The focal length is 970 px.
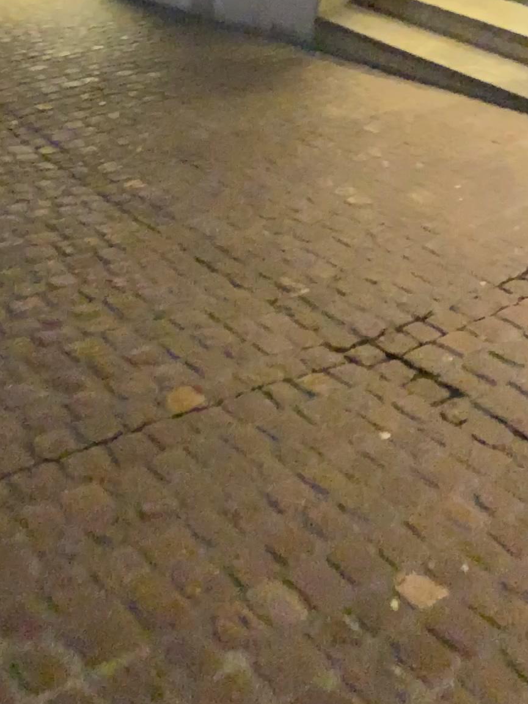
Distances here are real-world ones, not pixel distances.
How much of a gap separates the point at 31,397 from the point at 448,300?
4.03ft

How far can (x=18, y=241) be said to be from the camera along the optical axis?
3.02 meters

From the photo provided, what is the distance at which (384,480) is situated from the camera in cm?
207

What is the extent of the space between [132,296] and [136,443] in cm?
73

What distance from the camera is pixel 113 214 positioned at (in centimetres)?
326

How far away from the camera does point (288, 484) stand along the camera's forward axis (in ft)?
6.63

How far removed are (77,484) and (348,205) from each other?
1734 millimetres

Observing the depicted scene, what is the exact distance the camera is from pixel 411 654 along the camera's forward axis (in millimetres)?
1653

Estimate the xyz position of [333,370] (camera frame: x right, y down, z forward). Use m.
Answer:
(0.17, 0.04, 2.45)

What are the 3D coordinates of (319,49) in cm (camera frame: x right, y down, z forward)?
(29, -155, 488)

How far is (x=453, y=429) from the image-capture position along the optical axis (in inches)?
89.4

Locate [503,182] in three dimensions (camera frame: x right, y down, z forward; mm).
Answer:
(874, -621, 3556)

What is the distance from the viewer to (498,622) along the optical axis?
1742 mm

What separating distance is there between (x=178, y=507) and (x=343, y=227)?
5.02ft

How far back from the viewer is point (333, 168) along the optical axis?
3.65 metres

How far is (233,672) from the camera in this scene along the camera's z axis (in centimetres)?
157
